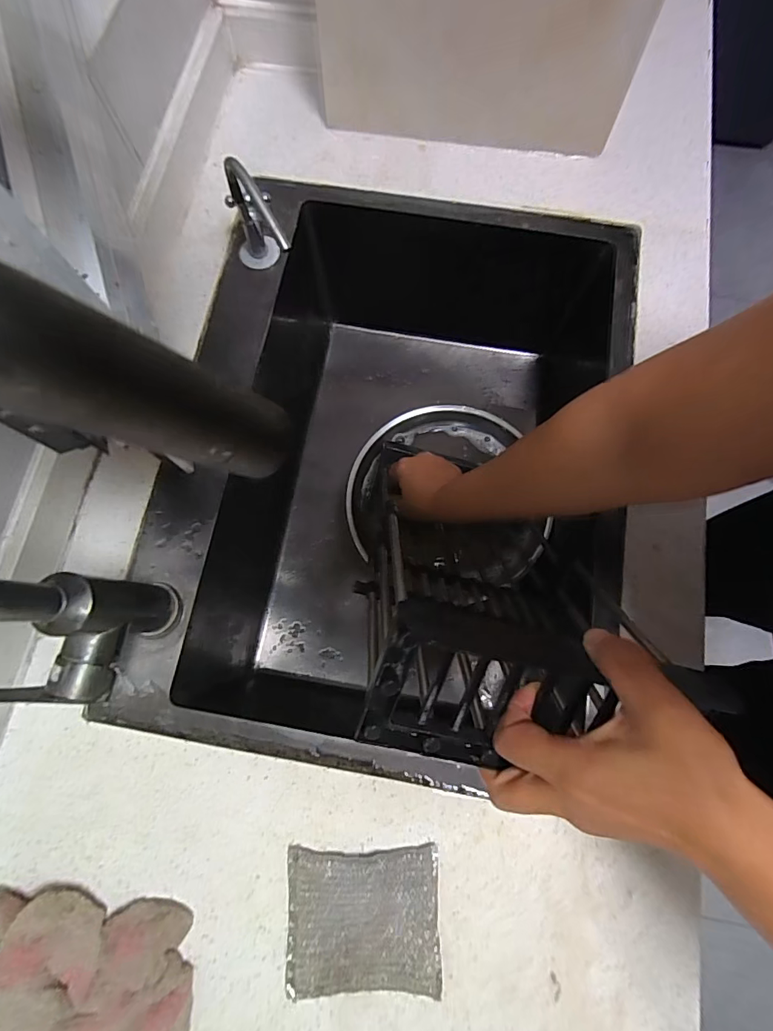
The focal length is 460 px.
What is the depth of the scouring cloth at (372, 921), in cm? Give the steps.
Endpoints: (370, 851), (369, 992)
True size ~ 10.2 cm
Apparent size = sqrt((370 - 369)**2 + (992 - 851)**2) = 141 px
Depth = focal length * true size / apparent size = 460 * 10.2 / 141 = 33.3 cm
